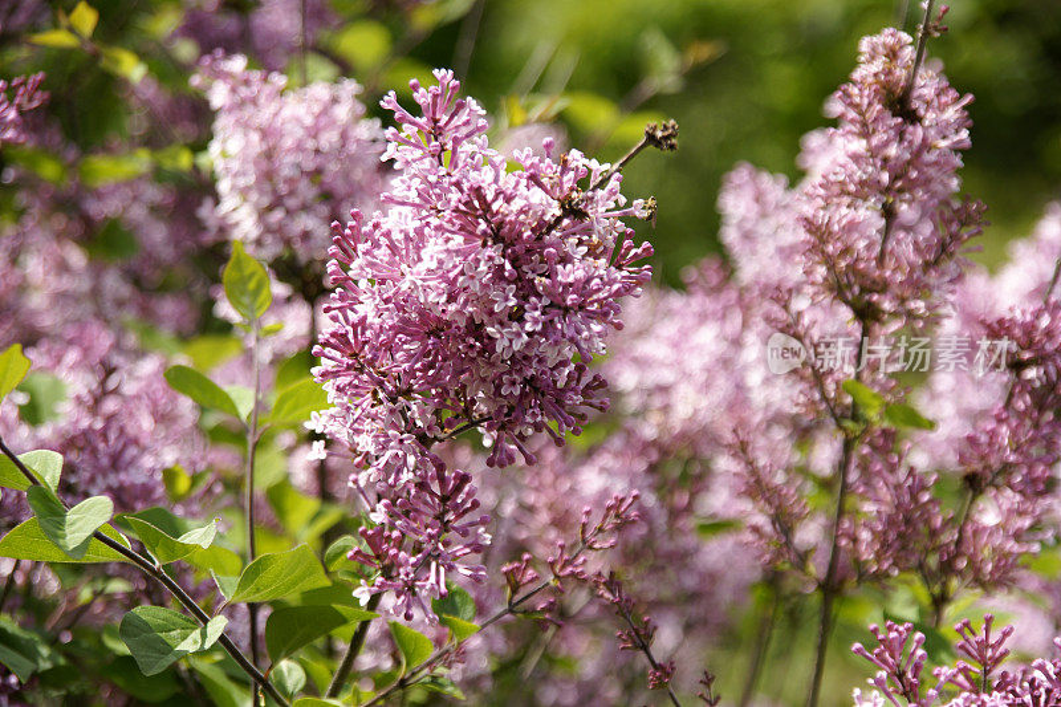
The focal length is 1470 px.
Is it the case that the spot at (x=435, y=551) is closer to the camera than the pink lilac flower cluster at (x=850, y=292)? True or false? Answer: True.
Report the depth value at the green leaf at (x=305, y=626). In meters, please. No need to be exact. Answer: 0.34 meters.
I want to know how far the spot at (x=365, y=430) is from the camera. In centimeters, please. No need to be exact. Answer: 32 centimeters.
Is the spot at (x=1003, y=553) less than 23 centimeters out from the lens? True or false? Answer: False.
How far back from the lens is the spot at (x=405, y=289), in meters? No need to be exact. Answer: 0.32 meters.
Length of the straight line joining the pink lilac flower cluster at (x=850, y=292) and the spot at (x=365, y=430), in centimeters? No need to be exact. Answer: 15 centimeters.
